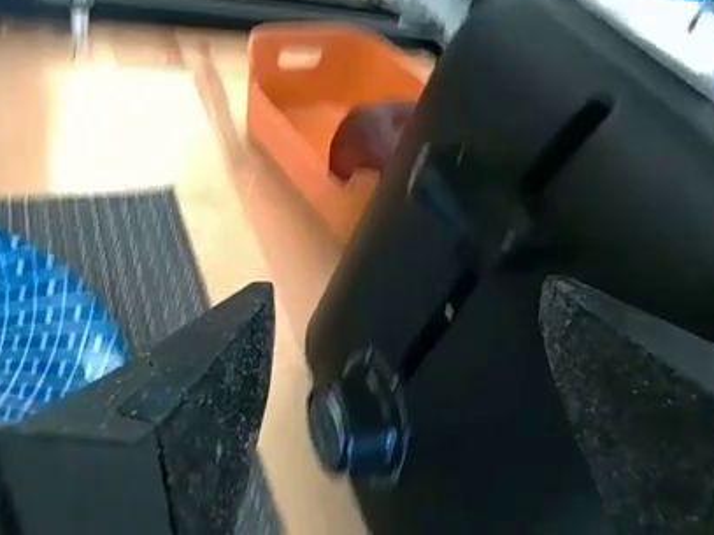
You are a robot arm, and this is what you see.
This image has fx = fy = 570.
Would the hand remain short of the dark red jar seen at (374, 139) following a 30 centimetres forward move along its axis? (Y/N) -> N
